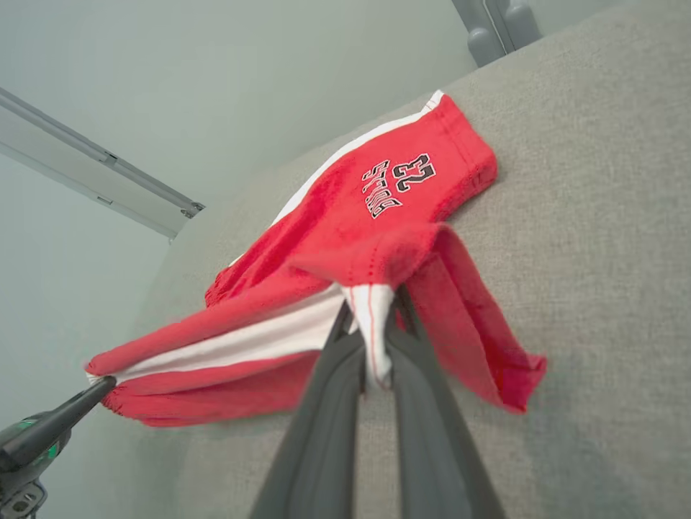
The spot at (x=675, y=27) is how far from the camera? -> 0.190 metres.
Distance from camera to the spot at (x=528, y=277): does it exceed 0.08 metres? -> Yes.
Which is nearest the camera out of the spot at (x=26, y=145) and the spot at (x=612, y=355)? -> The spot at (x=612, y=355).
